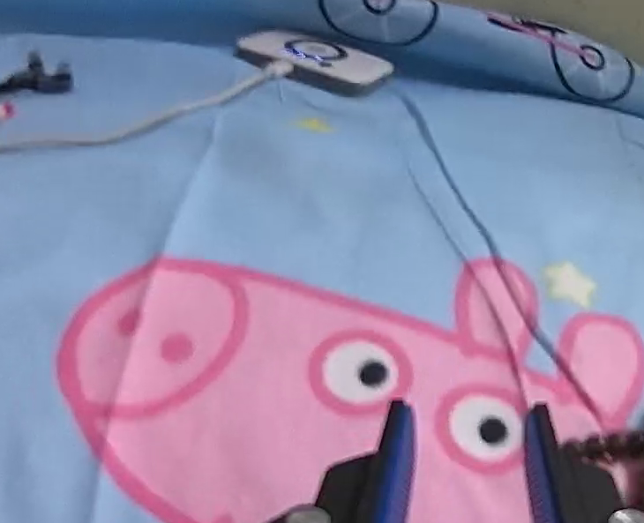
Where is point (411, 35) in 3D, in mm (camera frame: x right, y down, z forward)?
(53, -151, 340)

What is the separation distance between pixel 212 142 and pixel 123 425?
5.93 inches

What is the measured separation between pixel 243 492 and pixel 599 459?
11.5 cm

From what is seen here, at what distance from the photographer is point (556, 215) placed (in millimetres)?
255

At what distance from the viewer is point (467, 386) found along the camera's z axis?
0.175m

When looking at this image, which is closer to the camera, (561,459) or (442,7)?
(561,459)

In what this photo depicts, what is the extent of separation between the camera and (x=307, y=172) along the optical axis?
0.252 meters

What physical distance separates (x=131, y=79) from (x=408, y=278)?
8.23 inches

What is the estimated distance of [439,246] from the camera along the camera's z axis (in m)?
0.226

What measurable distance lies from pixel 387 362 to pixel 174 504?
8.4 cm

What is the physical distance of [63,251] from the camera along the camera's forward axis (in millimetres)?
199

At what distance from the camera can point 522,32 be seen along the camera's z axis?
334 millimetres

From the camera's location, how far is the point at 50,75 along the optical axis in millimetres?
289

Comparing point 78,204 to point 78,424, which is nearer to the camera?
point 78,424

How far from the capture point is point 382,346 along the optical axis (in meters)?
0.184

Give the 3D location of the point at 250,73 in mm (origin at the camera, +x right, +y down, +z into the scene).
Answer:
(-47, -112, 314)

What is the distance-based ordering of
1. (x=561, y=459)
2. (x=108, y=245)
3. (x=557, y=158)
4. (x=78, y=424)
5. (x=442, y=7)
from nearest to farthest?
(x=561, y=459) < (x=78, y=424) < (x=108, y=245) < (x=557, y=158) < (x=442, y=7)

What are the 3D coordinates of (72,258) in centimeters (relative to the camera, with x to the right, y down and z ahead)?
(-9.8, -0.2, 19.7)

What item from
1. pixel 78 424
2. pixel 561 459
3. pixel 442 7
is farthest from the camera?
pixel 442 7

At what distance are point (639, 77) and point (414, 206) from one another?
9.30 inches

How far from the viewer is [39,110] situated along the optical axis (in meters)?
0.271

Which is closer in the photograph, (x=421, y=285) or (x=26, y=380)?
(x=26, y=380)
